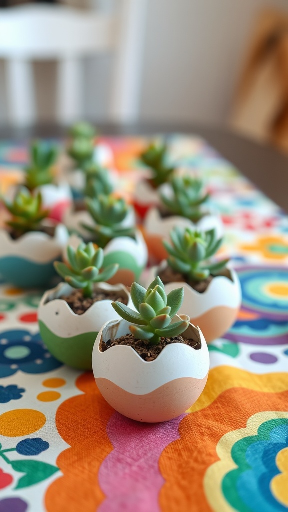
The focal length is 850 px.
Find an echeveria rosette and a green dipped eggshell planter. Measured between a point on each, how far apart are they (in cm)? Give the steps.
Echeveria rosette: at (153, 312), depth ≈ 34.4 cm
Green dipped eggshell planter: at (74, 325), depth ≈ 38.7 cm
Difference across the image ≈ 3.7 cm
Depth difference = 38.7 - 34.4 = 4.3 cm
Total distance = √(difference across the image² + depth difference²) = √(3.7² + 4.3²) = 5.7 cm
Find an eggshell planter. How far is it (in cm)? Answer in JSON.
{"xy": [149, 378], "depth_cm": 34.2}
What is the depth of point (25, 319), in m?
0.454
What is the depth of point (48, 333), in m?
0.396
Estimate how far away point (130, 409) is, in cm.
35.1
